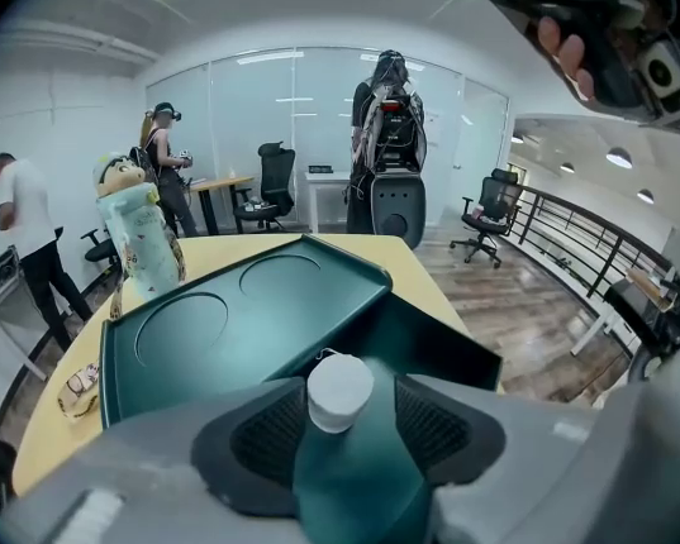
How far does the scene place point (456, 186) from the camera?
239.0cm

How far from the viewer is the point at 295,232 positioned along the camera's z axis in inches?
92.83

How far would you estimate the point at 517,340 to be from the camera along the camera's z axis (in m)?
0.97

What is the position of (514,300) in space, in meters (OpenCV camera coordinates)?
(1.534, 0.234, 1.316)

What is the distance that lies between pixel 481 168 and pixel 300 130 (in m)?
2.53

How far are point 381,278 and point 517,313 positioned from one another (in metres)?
1.75

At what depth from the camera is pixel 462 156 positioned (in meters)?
2.15

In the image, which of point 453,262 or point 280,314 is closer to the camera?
point 280,314

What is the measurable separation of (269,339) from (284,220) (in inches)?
102.85

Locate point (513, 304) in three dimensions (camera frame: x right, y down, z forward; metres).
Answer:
(1.474, 0.259, 1.275)

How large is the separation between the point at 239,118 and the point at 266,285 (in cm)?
266.7

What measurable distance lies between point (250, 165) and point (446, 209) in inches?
108.19

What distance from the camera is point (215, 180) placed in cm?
199.8

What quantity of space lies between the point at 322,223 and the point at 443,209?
1795mm

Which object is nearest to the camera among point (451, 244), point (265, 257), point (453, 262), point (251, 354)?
point (251, 354)

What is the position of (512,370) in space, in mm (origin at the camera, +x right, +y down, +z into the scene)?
(1015, 568, 809)

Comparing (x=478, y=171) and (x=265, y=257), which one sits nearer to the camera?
(x=265, y=257)

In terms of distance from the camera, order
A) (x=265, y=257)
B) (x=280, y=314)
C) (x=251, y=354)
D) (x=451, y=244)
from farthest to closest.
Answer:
(x=451, y=244) > (x=265, y=257) > (x=280, y=314) > (x=251, y=354)

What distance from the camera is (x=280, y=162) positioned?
174.1 centimetres

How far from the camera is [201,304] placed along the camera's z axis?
14.3 cm

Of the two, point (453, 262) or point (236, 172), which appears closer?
point (453, 262)

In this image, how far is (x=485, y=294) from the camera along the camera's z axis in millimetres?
1387

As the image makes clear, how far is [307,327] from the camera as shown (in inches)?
5.11
